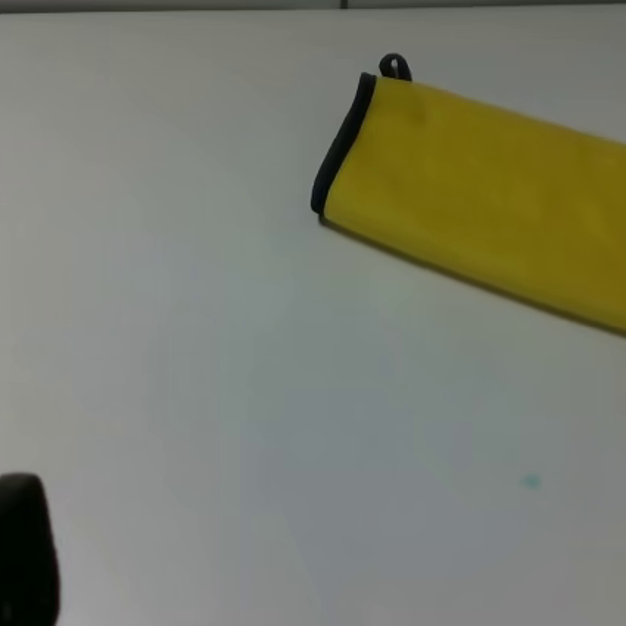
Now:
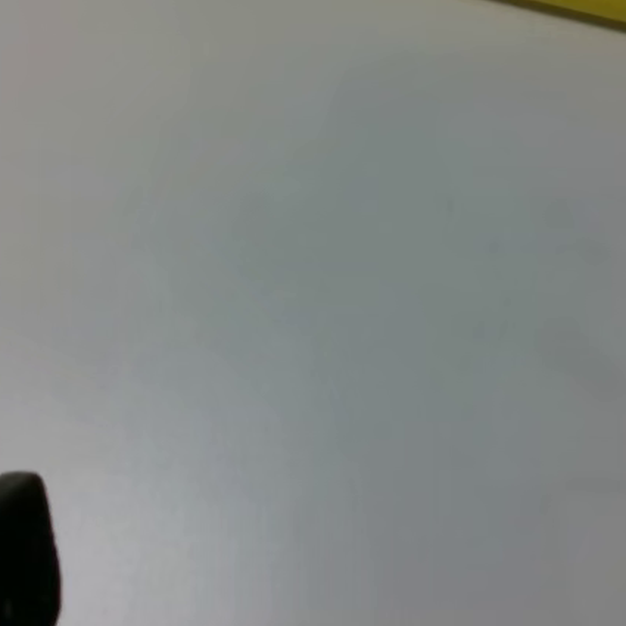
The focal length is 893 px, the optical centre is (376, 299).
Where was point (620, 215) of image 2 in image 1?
[524, 492]
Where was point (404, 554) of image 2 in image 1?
out of view
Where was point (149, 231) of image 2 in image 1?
[115, 436]
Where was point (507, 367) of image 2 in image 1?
[412, 617]
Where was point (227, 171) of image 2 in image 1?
[194, 391]
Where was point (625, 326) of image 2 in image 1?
[516, 595]
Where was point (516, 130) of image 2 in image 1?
[447, 398]
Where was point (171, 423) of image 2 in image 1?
[106, 625]
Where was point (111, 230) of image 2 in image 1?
[81, 429]
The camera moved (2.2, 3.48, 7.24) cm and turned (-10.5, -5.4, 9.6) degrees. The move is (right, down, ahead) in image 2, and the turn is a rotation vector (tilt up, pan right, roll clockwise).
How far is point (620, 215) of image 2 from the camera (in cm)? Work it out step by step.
Match in image 1: (524, 492)
Lens distortion: small
With the camera's turn undone = (524, 492) rotated by (10.5, 5.4, -9.6) degrees = (625, 294)
Parallax in y = 294 - 215 = 79 px
Pixels from centre = 294 - 299 = -5 px
Depth = (focal length * move down - pixels from centre * move ahead) / parallax = (893 * 3.48 - (-5) * 7.24) / 79 = (3107.64 - (-36.2)) / 79 = 3143.84 / 79 = 39.8 cm
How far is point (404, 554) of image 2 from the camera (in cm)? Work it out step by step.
Match in image 1: out of view, so can't triangulate
Depth by eye: about 33.4 cm
